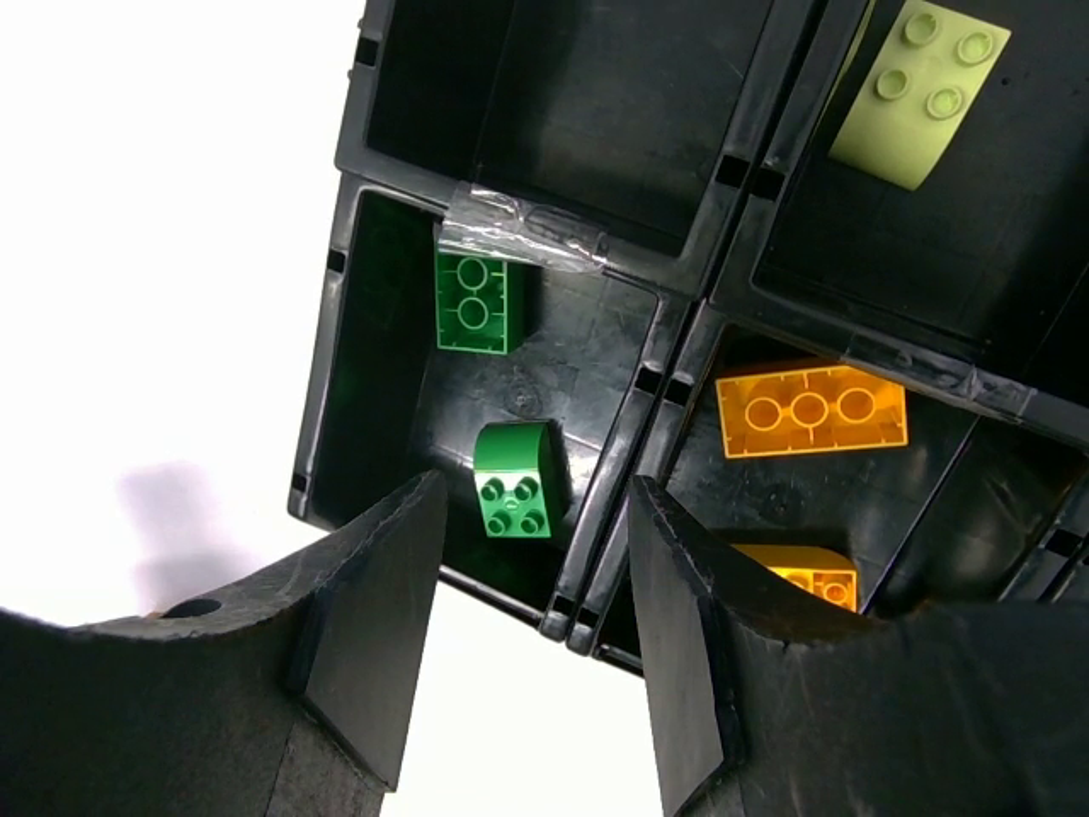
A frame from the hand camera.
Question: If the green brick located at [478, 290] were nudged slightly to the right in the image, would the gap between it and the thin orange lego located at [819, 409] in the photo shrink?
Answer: Yes.

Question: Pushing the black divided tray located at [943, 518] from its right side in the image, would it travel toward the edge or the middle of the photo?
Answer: The middle.

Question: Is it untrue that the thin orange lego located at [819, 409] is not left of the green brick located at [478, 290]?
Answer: No.

